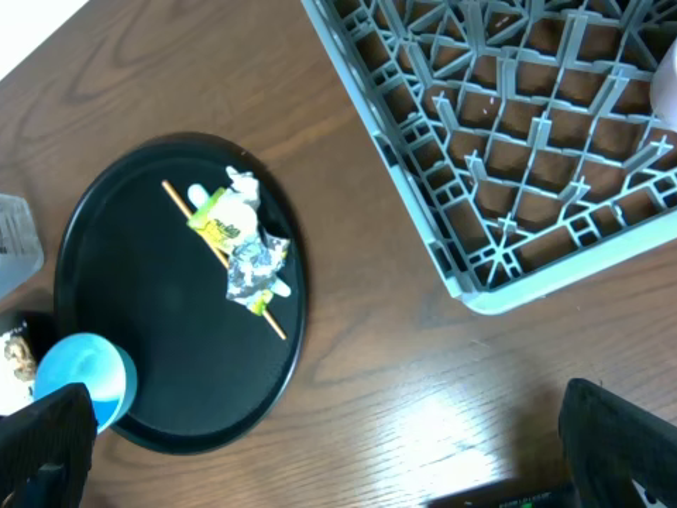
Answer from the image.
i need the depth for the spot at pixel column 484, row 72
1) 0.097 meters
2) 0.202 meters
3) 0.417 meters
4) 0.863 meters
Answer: 3
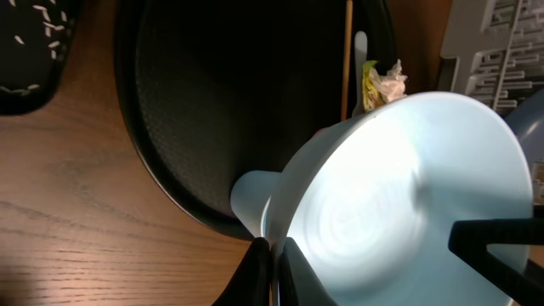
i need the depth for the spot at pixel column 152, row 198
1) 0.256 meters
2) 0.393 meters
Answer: 1
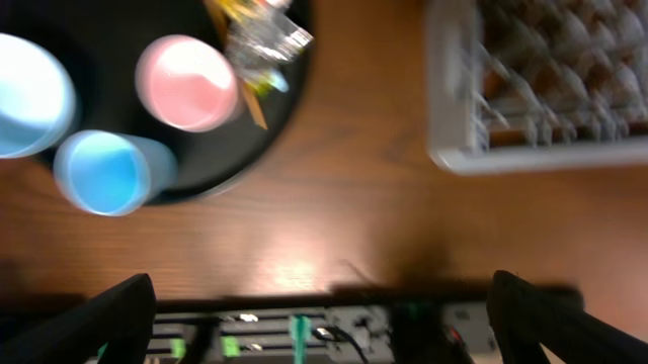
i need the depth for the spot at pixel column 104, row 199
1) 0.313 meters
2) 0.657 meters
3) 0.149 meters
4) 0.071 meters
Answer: 1
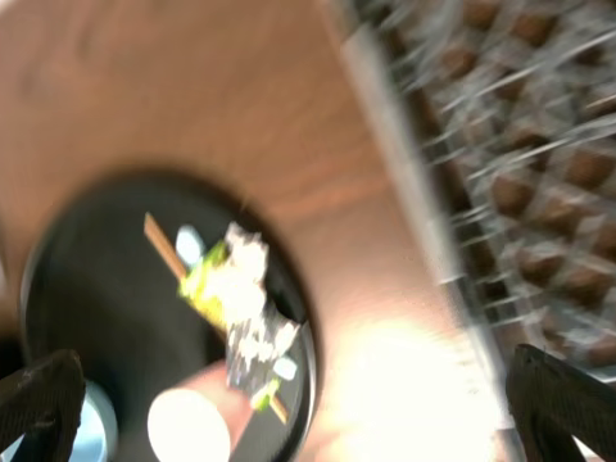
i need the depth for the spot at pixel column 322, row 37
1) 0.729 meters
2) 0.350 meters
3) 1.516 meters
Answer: 2
